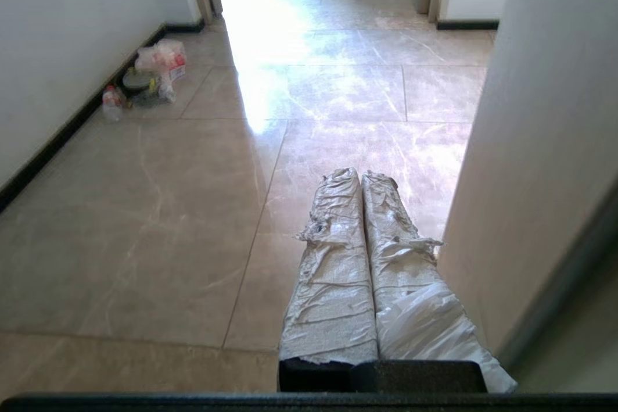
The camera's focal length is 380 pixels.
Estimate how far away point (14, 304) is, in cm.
85.7
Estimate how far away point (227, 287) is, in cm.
86.5
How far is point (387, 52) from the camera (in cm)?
165.7
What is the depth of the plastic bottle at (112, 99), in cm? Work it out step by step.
Real span ~ 14.2 cm
Edges: (112, 85), (112, 122)
Span in the image = 122 - 85 = 37 px
Distance = focal length * real span / span in the image = 380 * 14.2 / 37 = 145.8 cm
